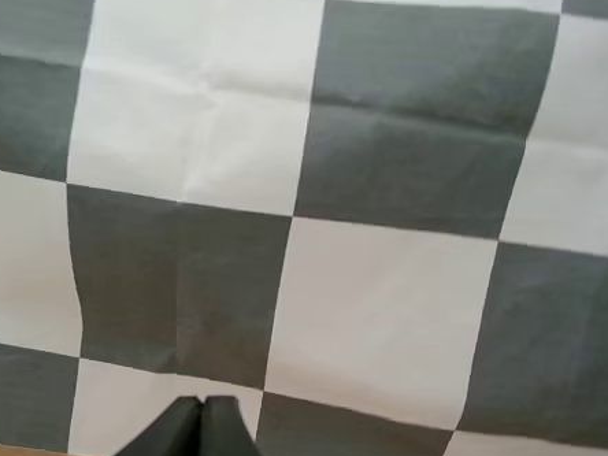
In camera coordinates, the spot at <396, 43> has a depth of 37.4 centimeters.
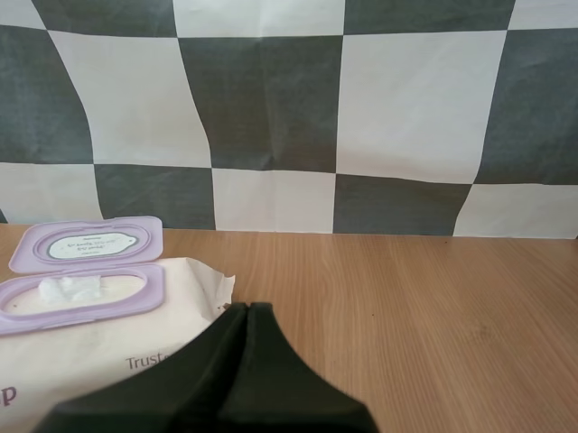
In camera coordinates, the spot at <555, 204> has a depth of 41.1 centimeters.
